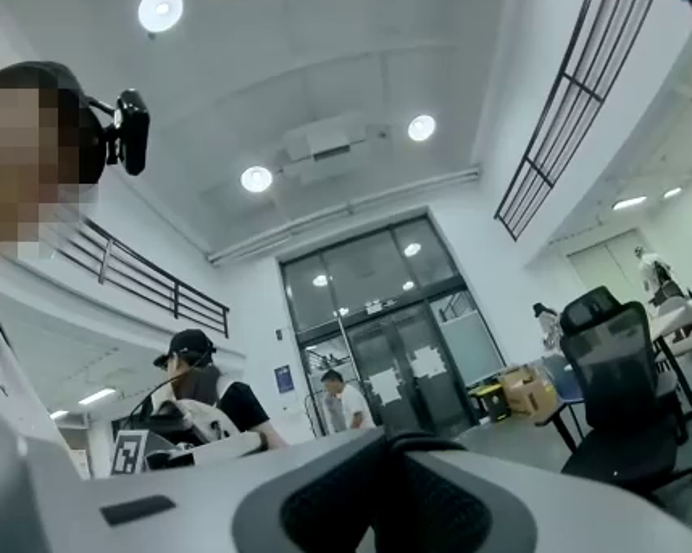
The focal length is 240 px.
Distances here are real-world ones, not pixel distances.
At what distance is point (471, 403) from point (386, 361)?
1.640 m

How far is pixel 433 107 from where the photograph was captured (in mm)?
4403

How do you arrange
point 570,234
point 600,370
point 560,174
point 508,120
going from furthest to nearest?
1. point 570,234
2. point 508,120
3. point 560,174
4. point 600,370

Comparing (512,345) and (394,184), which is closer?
(512,345)

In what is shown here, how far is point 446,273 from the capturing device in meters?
4.558

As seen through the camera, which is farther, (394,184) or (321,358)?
(394,184)

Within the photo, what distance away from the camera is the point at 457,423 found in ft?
10.697

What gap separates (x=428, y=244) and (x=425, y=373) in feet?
8.728

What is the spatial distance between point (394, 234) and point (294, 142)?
2.640m

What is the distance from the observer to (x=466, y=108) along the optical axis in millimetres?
4031

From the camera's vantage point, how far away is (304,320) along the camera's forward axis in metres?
4.641

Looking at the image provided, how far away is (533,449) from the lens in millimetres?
1567

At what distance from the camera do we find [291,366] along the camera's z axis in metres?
3.913

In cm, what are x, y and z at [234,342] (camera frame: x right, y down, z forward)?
(-205.7, 115.1, 427.8)

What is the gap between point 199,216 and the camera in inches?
189.48

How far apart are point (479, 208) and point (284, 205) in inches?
159.94

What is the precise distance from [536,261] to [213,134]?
633.9cm

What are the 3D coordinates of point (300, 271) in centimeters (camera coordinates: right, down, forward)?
(-93.7, -10.7, 514.5)

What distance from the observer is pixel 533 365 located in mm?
2848

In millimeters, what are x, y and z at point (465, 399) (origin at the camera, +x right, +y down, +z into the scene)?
(1942, 2020, 3398)

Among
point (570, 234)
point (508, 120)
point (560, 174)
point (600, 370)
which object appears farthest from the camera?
point (570, 234)

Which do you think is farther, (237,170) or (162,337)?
(237,170)

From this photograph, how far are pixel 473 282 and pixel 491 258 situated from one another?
2.191ft
